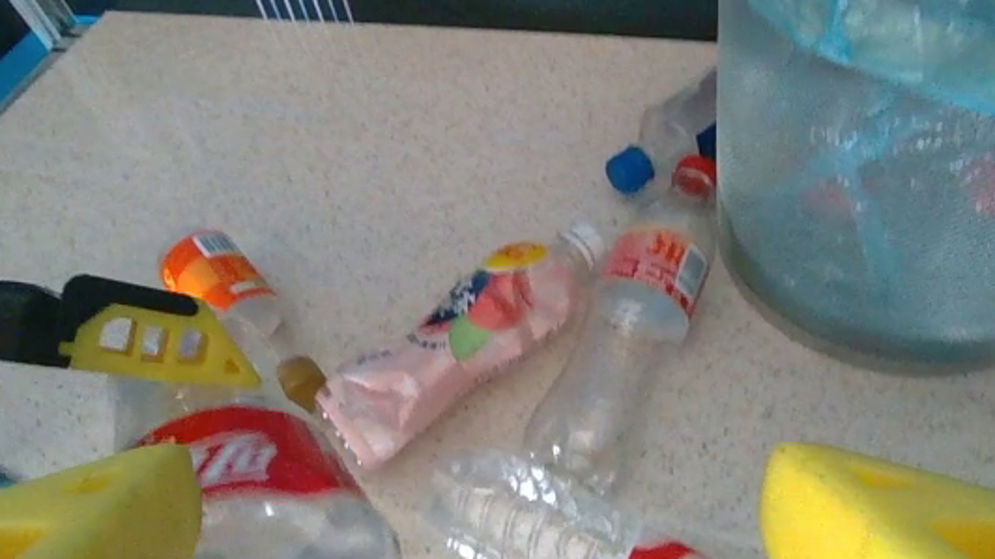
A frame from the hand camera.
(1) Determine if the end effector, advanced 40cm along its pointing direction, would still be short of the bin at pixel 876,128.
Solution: No.
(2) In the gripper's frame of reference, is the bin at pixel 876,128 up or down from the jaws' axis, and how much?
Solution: Down 3.3cm.
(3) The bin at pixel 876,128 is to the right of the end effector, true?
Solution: Yes.
